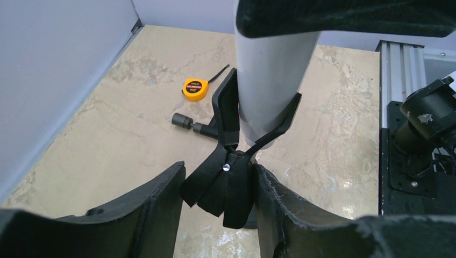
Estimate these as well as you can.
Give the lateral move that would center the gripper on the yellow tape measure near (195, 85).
left: 78 mm
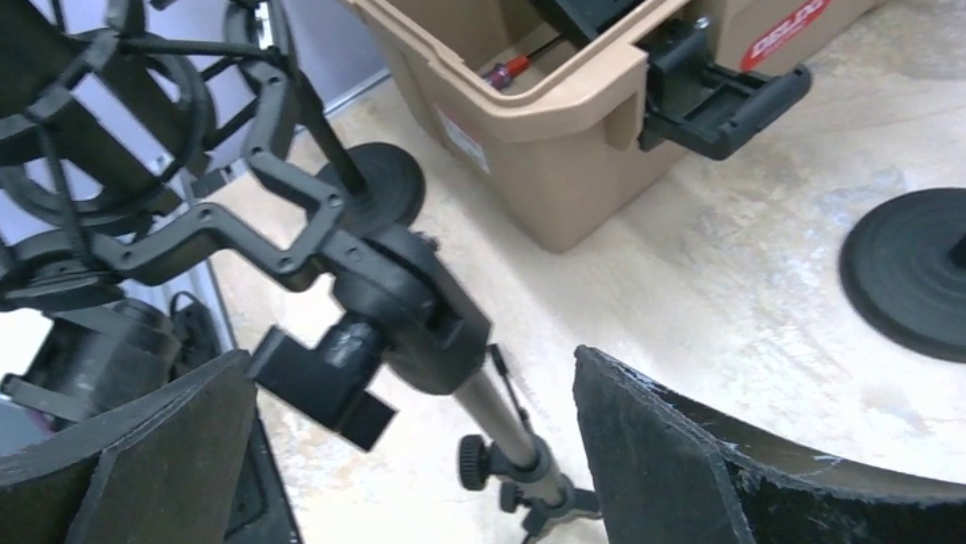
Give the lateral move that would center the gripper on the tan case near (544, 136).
right: 65 mm
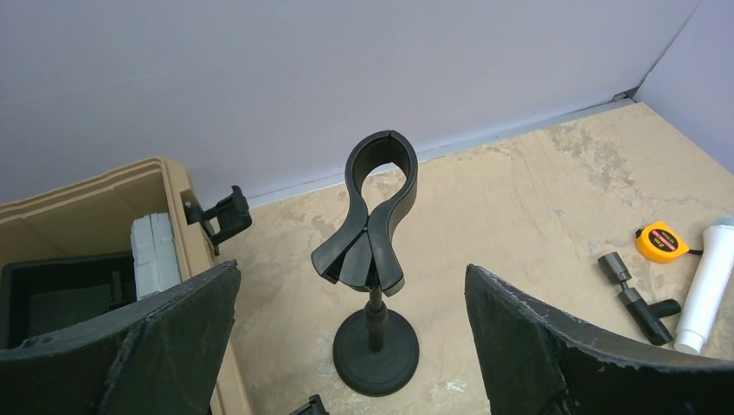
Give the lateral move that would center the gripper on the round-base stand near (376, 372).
right: 12 mm
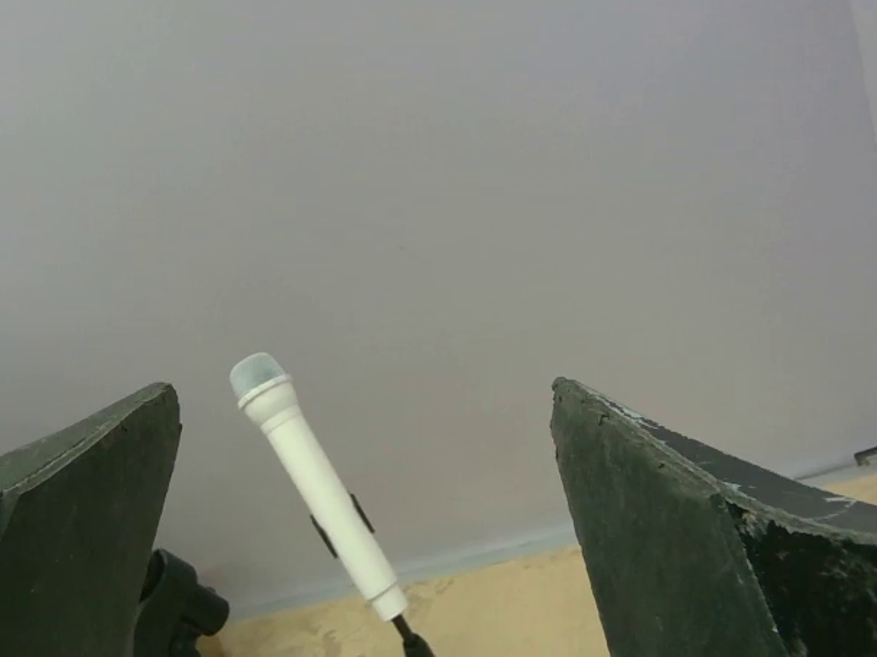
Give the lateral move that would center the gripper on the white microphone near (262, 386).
left: 79 mm
